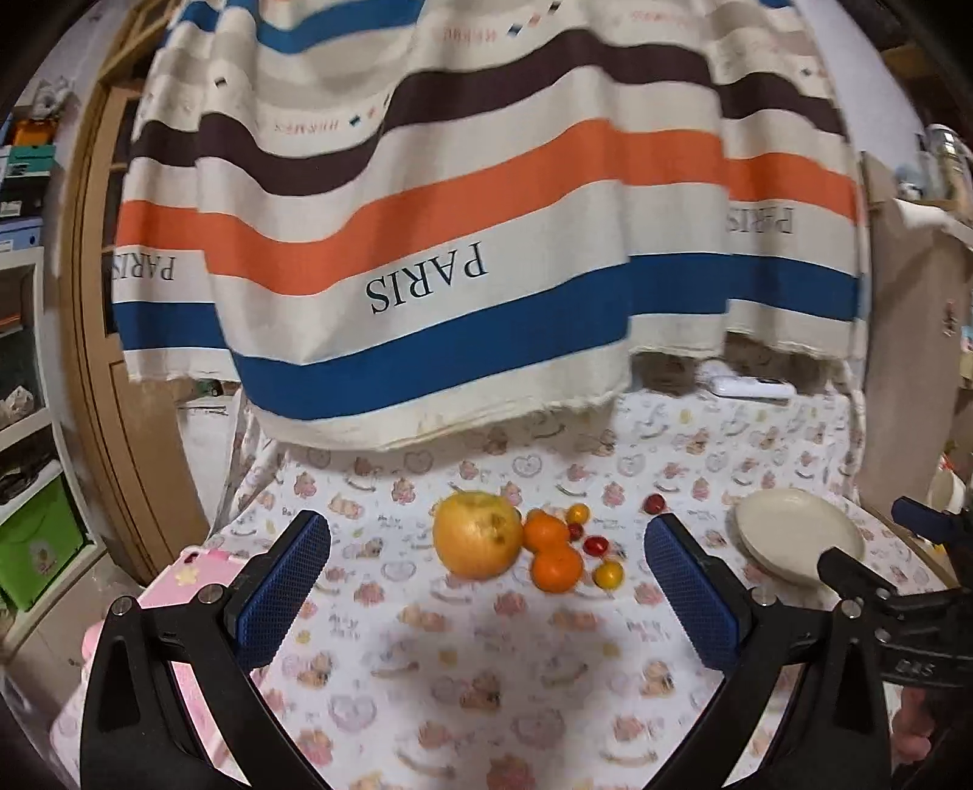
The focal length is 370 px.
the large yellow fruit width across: 82 mm
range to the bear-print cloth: 224 mm
